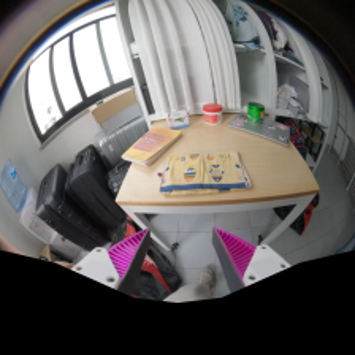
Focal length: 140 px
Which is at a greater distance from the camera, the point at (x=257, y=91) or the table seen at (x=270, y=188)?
Between the point at (x=257, y=91) and the table seen at (x=270, y=188), the greater distance from the camera belongs to the point at (x=257, y=91).

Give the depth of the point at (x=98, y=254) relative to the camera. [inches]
In this image, the depth of the point at (x=98, y=254) is roughly 3.3 inches.

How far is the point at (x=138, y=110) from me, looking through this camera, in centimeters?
From the viewpoint of this photo, the point at (x=138, y=110) is 94.0 centimeters away.

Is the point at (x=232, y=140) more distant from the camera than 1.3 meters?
no

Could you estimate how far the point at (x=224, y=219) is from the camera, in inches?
The point at (x=224, y=219) appears at a camera distance of 40.8 inches.

